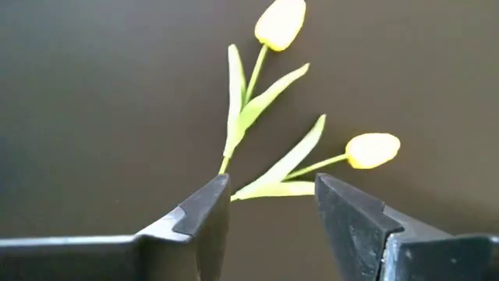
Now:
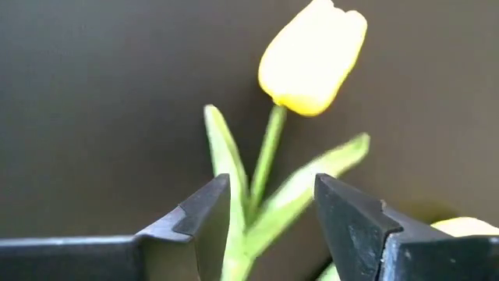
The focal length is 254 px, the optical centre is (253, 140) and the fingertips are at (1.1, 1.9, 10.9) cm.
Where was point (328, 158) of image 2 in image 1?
[287, 76]
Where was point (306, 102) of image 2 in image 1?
[277, 43]
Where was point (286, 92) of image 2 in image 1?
[266, 37]
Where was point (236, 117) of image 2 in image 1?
[243, 51]
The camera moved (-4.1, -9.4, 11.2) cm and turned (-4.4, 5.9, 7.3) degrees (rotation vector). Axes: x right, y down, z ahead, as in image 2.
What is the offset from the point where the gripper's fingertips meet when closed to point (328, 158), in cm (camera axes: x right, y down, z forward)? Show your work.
Same point in image 1: (287, 76)
Lens distortion: small
With the camera's turn undone = (287, 76) rotated by (4.4, -5.9, -7.3) degrees = (251, 53)
Shift in y = 53 − 158 = -105 px
Pixels from centre = 53 − 140 = -87 px
Depth = (focal length × move down − pixels from centre × move ahead) / shift = (254 × (-9.4) − (-87) × 11.2) / (-105) = (-2387.6 − (-974.4)) / (-105) = -1413.2 / (-105) = 13.5 cm
Right of the camera = (x − centre x) × depth / focal length = (328 − 253) × 13.5 / 254 = 4.0 cm
Down from the camera = (y − centre y) × depth / focal length = (158 − 140) × 13.5 / 254 = 1.0 cm
From the fingertips = (right, down, depth) − fingertips = (4.0, 1.0, 13.5) − (1.1, 1.9, 10.9) = (2.9, -0.9, 2.6) cm
Is that point where the fingertips would close? no
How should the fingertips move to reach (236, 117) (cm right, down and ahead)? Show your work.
Same point in image 1: (243, 51)
Lens distortion: small
With the camera's turn undone = (243, 51) rotated by (4.4, -5.9, -7.3) degrees = (203, 31)
Shift in y = 31 − 117 = -86 px
Pixels from centre = 31 − 140 = -109 px
Depth = (focal length × move down − pixels from centre × move ahead) / shift = (254 × (-9.4) − (-109) × 11.2) / (-86) = (-2387.6 − (-1220.8)) / (-86) = -1166.8 / (-86) = 13.6 cm
Right of the camera = (x − centre x) × depth / focal length = (236 − 253) × 13.6 / 254 = -0.9 cm
Down from the camera = (y − centre y) × depth / focal length = (117 − 140) × 13.6 / 254 = -1.2 cm
From the fingertips = (right, down, depth) − fingertips = (-0.9, -1.2, 13.6) − (1.1, 1.9, 10.9) = (-2.0, -3.1, 2.7) cm
Is that point where the fingertips would close? no
